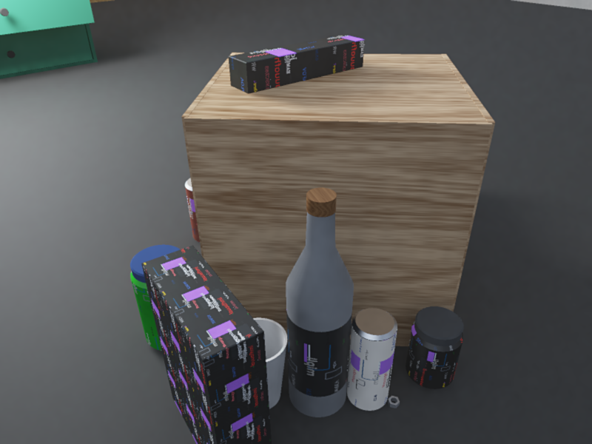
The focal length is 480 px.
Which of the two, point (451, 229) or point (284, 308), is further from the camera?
point (284, 308)

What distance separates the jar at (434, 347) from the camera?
~60.0 centimeters

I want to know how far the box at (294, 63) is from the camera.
~63.5 centimeters

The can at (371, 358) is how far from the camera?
~56.0 centimeters

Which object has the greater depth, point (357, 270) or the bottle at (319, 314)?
point (357, 270)

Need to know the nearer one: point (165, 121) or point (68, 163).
point (68, 163)

